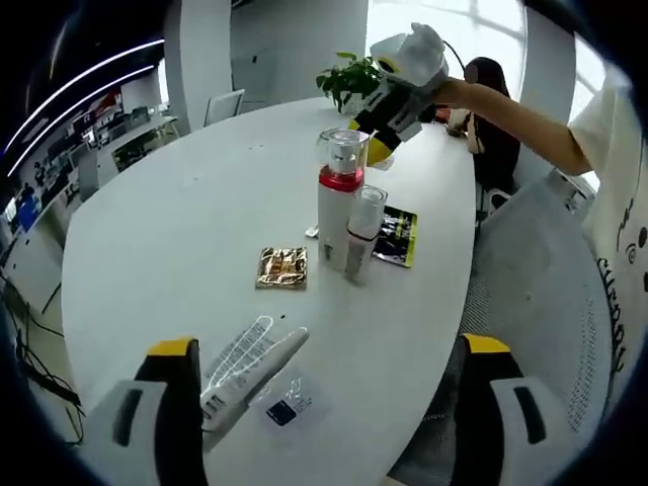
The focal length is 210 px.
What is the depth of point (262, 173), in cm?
45.1
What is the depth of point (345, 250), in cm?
23.9
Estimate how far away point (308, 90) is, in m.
2.289
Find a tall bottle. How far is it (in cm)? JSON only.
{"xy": [345, 146], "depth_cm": 16.7}
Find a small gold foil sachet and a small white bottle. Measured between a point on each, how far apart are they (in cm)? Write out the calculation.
Small gold foil sachet: at (281, 265), depth ≈ 27.4 cm
Small white bottle: at (368, 210), depth ≈ 18.0 cm
Difference across the image ≈ 11.1 cm
Depth difference = 27.4 - 18.0 = 9.4 cm
Total distance = √(difference across the image² + depth difference²) = √(11.1² + 9.4²) = 14.5 cm
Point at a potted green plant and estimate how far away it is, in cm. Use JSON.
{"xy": [349, 83], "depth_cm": 76.1}
